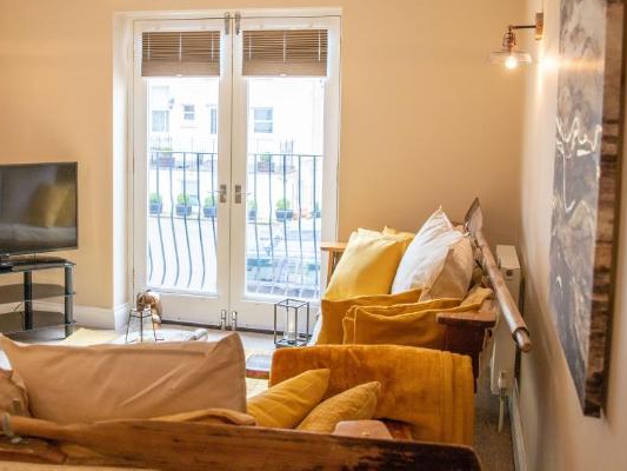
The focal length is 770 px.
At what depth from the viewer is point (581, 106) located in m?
1.85

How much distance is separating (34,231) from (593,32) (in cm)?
418

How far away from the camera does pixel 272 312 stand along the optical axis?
544 cm

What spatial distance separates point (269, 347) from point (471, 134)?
1.84m

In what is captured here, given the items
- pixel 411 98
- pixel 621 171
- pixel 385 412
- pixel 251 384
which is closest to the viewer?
pixel 621 171

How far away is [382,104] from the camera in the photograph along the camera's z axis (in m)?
4.92

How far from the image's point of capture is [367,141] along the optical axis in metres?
4.97

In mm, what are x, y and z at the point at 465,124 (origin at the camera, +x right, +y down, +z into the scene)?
(910, -682, 4834)

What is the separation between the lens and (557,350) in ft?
7.93

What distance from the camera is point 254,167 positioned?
5294mm

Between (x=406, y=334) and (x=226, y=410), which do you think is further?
(x=406, y=334)

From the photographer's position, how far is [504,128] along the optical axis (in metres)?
4.79

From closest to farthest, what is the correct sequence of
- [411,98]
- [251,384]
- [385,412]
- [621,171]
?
[621,171], [385,412], [251,384], [411,98]

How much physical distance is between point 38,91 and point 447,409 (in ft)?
13.0

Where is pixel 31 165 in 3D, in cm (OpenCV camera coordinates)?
(-189, -46, 498)

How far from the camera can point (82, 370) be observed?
1.61 metres

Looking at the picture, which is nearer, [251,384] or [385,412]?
[385,412]

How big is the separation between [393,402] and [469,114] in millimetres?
2707

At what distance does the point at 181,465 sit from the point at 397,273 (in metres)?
2.52

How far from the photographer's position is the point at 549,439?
2566 mm

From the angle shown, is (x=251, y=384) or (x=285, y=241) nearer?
(x=251, y=384)

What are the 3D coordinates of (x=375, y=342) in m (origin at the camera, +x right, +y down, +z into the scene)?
(0.21, 0.36, 2.76)

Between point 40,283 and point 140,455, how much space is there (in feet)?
14.6
